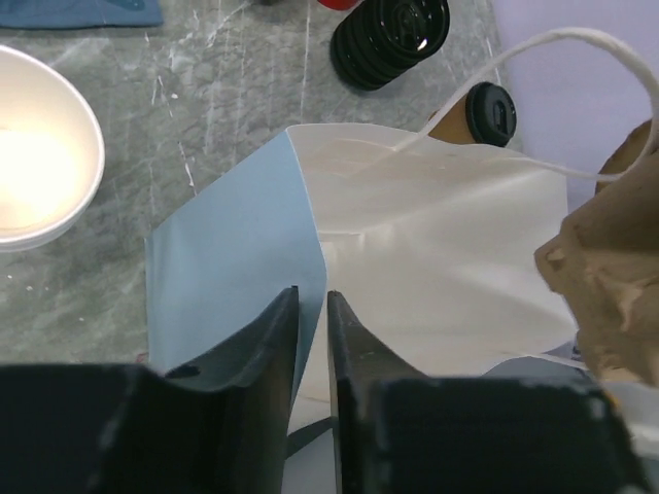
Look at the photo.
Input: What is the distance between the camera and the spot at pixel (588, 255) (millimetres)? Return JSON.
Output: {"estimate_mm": 169}
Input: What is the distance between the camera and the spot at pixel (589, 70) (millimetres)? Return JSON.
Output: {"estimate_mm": 647}
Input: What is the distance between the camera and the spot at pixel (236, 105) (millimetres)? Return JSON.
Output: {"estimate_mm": 416}
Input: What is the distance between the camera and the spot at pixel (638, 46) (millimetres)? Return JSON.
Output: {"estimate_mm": 590}
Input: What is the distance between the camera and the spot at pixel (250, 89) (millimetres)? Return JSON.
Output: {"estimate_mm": 426}
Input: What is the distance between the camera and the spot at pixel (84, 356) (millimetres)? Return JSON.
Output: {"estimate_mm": 331}
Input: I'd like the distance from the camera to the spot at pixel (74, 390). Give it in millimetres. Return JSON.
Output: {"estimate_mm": 33}
